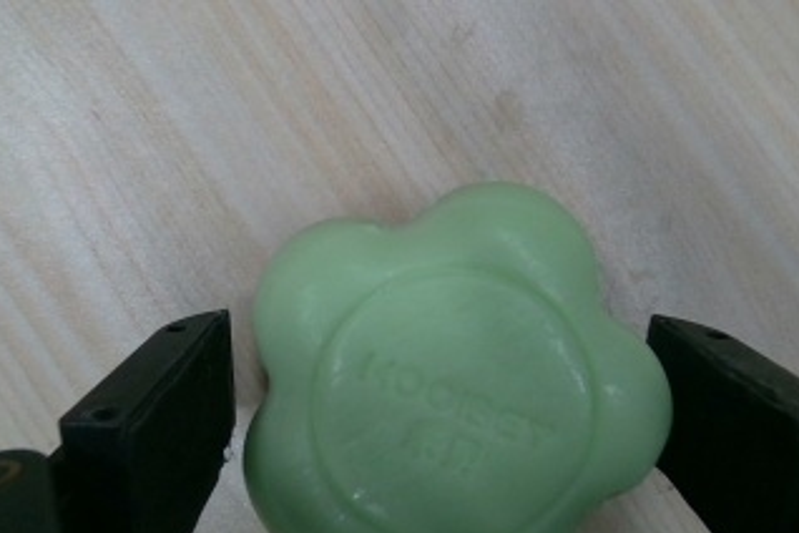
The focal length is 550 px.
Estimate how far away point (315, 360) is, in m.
0.075
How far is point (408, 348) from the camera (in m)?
0.074
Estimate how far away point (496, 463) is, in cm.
7.5
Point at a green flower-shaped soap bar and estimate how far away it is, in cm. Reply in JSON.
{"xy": [466, 413], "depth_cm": 7.4}
